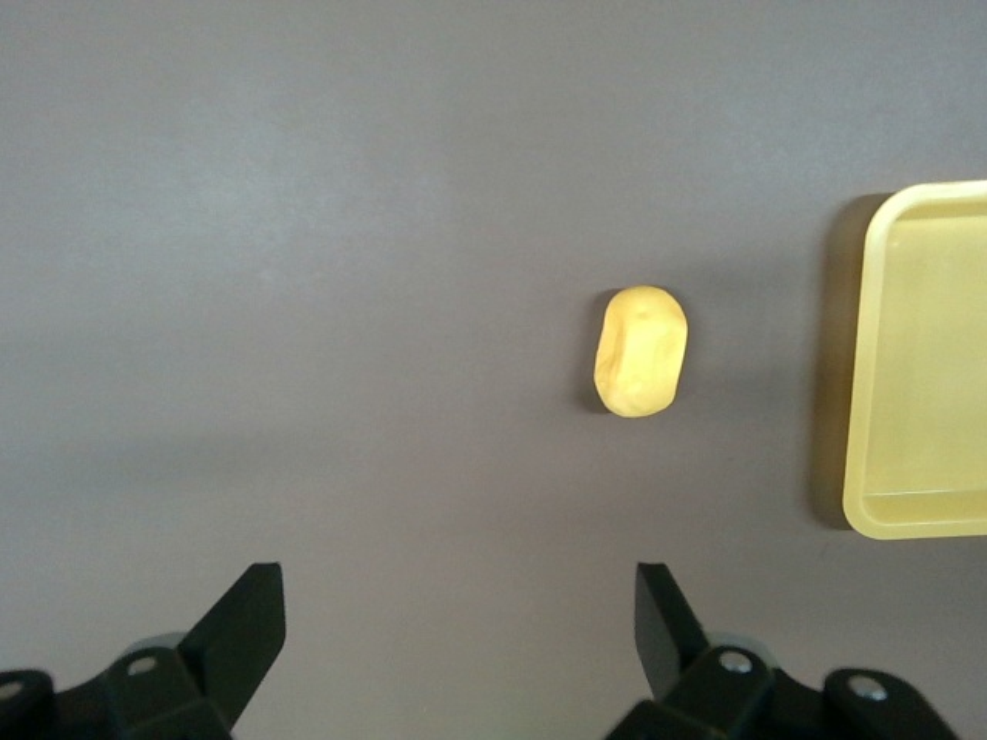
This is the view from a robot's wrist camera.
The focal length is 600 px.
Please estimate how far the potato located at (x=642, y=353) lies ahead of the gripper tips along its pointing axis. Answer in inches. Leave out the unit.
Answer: 10.2
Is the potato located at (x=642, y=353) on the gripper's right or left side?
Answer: right
